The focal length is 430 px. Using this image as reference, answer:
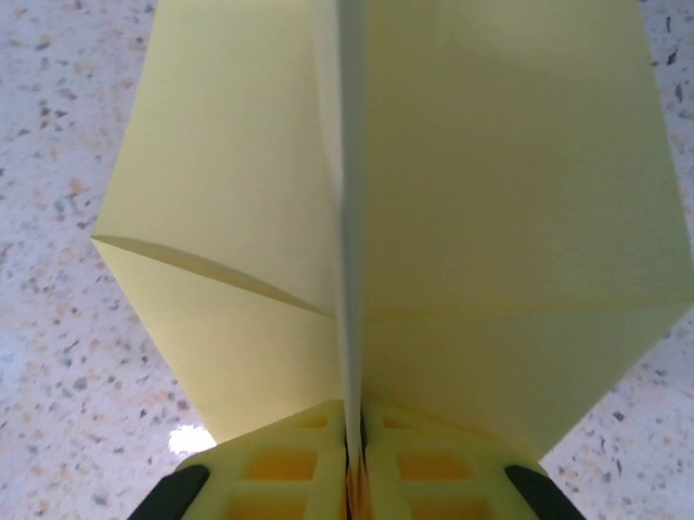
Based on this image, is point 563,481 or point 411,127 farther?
point 563,481

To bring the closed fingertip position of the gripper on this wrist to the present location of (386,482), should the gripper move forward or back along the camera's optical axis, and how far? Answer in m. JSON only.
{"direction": "back", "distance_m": 0.035}

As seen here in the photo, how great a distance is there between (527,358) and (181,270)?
7.6 cm

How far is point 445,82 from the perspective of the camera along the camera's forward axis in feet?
0.272

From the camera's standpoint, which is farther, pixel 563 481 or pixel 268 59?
pixel 563 481

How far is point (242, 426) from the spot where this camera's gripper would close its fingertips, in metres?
0.031

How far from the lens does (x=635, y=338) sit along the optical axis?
0.093 meters

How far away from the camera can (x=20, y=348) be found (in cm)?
11.4

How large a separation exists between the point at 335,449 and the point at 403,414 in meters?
0.018

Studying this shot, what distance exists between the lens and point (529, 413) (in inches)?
3.77

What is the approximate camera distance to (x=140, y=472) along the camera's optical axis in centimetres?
11.7

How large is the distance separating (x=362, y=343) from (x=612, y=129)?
0.068m

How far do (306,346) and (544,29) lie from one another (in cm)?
8.0

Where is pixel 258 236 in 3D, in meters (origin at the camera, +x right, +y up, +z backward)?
(-0.019, 0.006, -0.089)

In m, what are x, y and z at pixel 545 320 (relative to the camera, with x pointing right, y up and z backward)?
(0.042, -0.012, -0.089)

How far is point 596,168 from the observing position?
0.086 meters

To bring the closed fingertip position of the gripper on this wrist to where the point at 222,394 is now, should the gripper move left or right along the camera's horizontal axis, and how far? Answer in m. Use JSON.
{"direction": "left", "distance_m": 0.031}

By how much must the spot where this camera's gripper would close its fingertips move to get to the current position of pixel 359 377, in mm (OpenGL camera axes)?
(1, 10, 0)

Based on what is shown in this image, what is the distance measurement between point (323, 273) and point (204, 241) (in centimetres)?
2.6

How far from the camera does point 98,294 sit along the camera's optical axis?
0.359 ft

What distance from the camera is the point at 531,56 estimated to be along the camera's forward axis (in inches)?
3.26

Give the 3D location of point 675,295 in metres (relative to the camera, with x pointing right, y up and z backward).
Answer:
(0.069, -0.007, -0.089)

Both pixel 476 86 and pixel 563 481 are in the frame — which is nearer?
pixel 476 86

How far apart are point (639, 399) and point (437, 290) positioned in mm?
59

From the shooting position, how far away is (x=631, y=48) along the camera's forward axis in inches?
3.36
